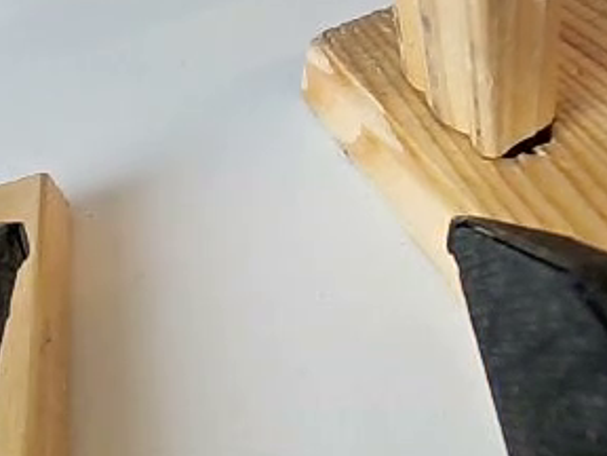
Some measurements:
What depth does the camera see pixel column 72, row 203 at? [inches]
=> Somewhere near 7.6 inches.
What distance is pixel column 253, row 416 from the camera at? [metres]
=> Roughly 0.148 metres.
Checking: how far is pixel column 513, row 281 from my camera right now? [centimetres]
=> Pixel column 513, row 281 sits about 8.5 centimetres away.
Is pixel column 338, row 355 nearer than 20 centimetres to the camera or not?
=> yes
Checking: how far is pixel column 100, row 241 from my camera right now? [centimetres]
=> Around 18.2 centimetres.
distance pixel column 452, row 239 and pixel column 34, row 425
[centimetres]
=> They're about 9.3 centimetres apart.
